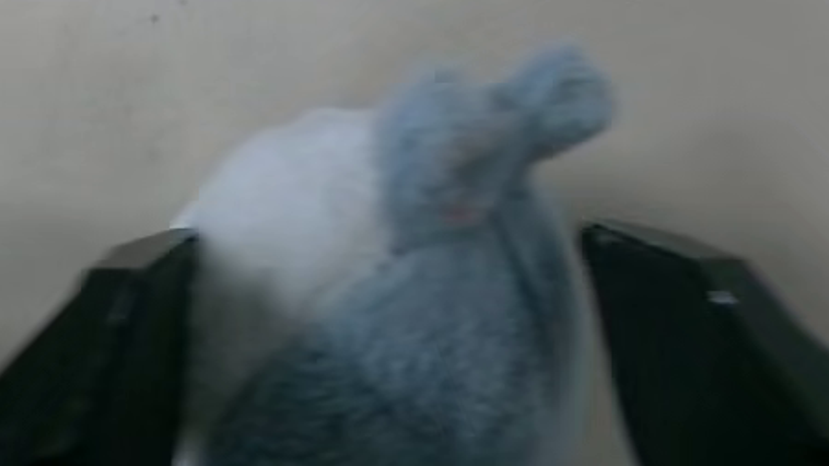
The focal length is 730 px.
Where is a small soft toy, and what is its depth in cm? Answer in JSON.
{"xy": [387, 360], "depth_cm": 8.7}
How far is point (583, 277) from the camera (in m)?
0.108
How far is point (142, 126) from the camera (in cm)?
18.4
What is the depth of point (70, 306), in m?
0.075
